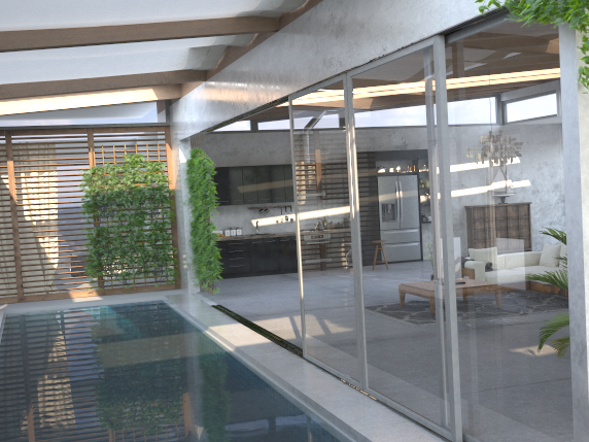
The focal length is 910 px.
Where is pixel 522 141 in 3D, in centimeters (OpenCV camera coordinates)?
(130, -45, 515)

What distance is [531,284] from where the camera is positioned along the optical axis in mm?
5143

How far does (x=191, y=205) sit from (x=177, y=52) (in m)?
4.76

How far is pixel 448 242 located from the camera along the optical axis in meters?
6.00

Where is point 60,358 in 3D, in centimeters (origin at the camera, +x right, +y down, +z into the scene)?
(-274, 161, 1091)

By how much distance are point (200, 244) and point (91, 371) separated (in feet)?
20.8

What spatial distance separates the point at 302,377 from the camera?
28.2 ft

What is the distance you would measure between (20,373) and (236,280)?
27.9 ft

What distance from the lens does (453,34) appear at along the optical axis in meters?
5.91

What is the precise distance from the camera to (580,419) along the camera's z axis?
180 inches

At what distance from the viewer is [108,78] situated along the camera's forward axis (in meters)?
13.4

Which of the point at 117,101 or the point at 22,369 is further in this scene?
the point at 117,101

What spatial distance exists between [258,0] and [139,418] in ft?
12.8

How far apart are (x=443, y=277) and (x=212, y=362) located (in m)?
4.49

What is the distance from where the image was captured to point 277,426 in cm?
711

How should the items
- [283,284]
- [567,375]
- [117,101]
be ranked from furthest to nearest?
1. [283,284]
2. [117,101]
3. [567,375]

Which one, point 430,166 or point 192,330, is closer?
point 430,166

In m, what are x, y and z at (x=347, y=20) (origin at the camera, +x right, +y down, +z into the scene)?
(0.44, -1.66, 7.57)

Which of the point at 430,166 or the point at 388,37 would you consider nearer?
the point at 430,166

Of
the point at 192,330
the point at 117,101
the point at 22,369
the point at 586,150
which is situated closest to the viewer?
the point at 586,150

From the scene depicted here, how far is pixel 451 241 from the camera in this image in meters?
6.00

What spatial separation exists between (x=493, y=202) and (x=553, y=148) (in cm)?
76

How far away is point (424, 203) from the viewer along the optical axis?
249 inches
